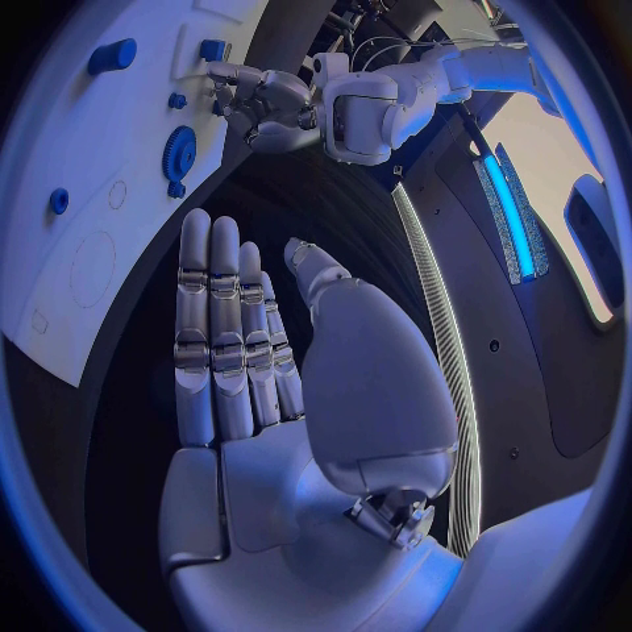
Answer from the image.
Figure out whether point (449, 327) or point (167, 236) is nearer the camera. Tell me briefly. Point (167, 236) is nearer the lens.
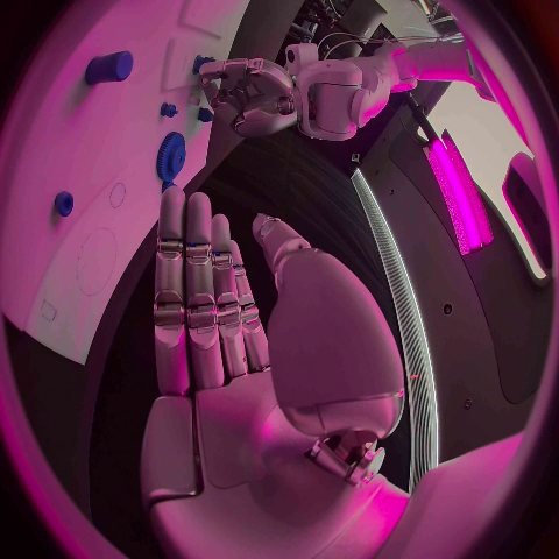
Figure out whether point (390, 311) or point (386, 138) is nearer the camera. Tell me briefly. Point (390, 311) is nearer the lens.
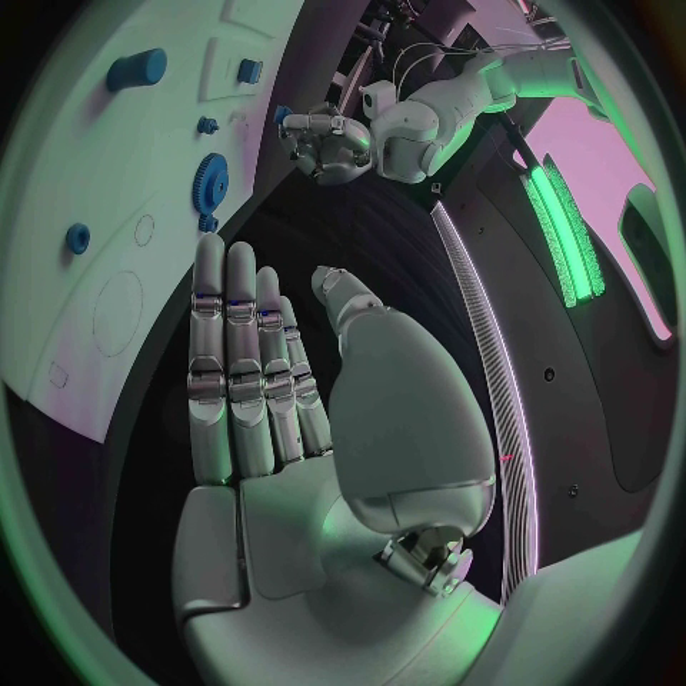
Figure out whether point (439, 205) or point (479, 270) is nearer the camera. Tell me briefly. Point (479, 270) is nearer the lens.
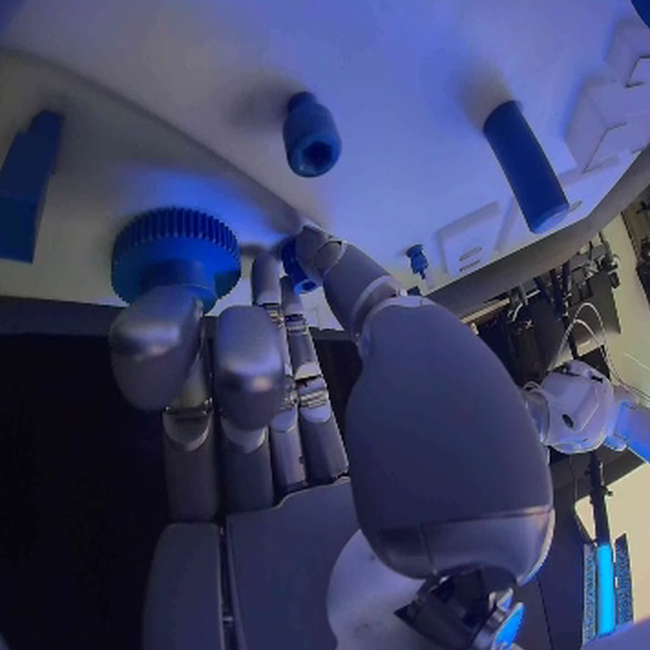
Figure out whether point (176, 176) or point (196, 95) is nearer the camera. Tell me briefly. Point (196, 95) is nearer the lens.
